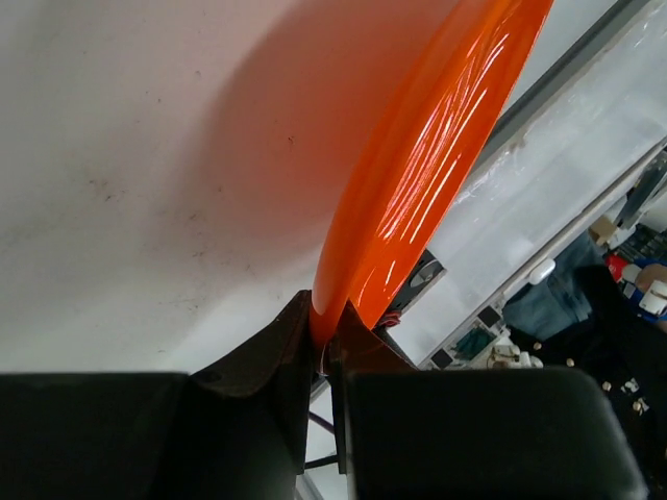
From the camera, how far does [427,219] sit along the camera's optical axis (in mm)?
207

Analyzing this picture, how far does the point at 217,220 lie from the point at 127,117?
5.3 cm

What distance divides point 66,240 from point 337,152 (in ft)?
0.330

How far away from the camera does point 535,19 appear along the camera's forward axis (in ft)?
0.474

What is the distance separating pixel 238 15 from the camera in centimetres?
10.3

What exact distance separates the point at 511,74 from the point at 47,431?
0.185 meters

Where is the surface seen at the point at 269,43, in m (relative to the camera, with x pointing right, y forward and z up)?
(-0.019, 0.114, 0.060)

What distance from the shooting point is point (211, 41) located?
104 mm

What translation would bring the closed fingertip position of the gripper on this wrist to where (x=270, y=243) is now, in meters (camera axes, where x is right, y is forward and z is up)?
(-0.024, 0.034, 0.022)

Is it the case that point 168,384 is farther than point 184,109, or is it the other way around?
point 184,109

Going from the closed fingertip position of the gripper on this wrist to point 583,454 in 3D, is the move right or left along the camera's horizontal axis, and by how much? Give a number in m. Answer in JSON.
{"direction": "right", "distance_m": 0.024}

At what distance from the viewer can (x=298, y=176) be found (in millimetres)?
163

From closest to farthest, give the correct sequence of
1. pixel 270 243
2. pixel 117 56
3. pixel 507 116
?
pixel 117 56 < pixel 270 243 < pixel 507 116

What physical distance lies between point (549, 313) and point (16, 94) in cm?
101.6

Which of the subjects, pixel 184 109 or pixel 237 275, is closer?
pixel 184 109

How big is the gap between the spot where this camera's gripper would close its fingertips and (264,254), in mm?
49

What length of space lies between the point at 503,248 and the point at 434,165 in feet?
1.114

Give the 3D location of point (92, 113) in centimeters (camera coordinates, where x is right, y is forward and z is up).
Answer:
(-5.9, 9.8, 3.5)

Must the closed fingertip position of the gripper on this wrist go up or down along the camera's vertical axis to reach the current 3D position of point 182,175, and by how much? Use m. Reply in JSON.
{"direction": "up", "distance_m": 0.041}

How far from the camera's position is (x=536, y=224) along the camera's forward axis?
50.0cm

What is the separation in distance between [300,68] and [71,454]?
0.400 ft

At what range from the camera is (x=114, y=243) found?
130 millimetres

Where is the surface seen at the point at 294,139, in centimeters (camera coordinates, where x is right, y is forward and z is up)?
(-1.5, 14.7, 4.2)

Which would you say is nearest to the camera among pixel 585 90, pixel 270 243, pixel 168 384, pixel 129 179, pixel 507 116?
pixel 168 384

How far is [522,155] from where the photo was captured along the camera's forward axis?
29.0cm

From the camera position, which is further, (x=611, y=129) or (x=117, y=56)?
(x=611, y=129)

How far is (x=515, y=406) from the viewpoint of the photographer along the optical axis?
1.23 inches
